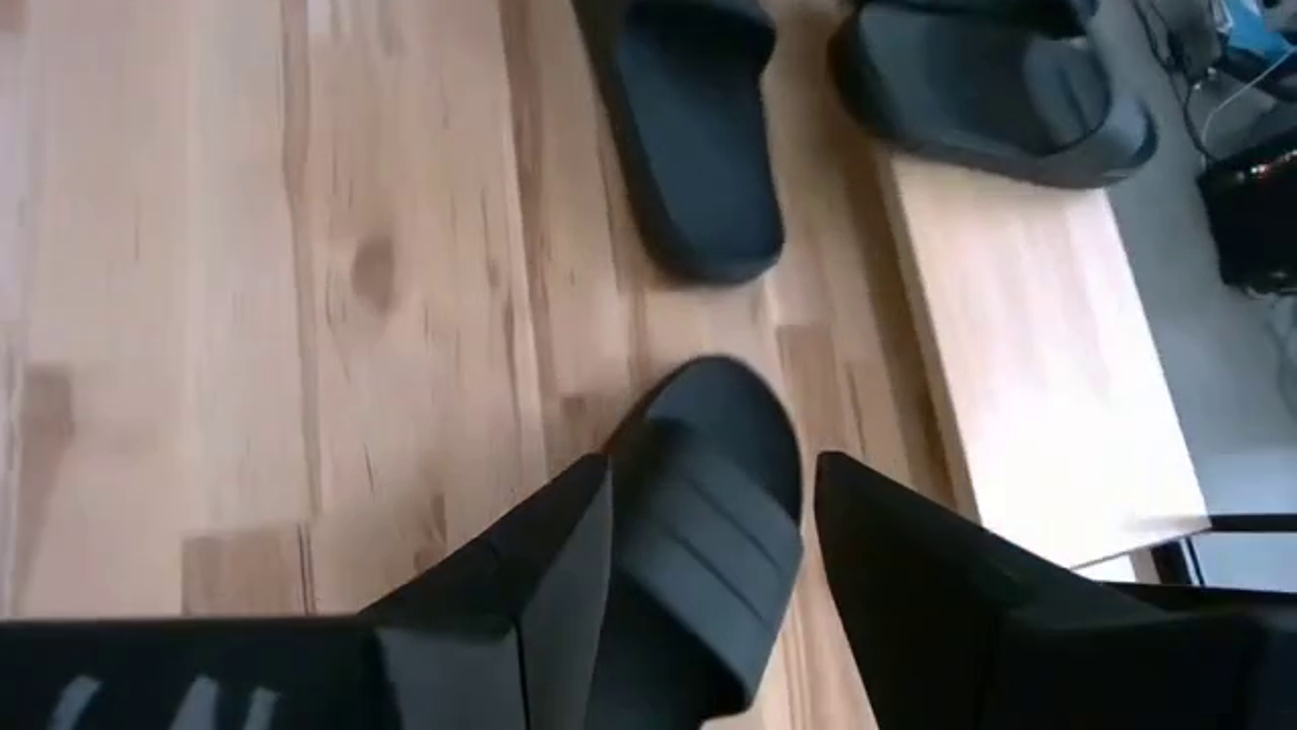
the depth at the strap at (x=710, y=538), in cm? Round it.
24

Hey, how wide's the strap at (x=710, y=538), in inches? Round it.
3

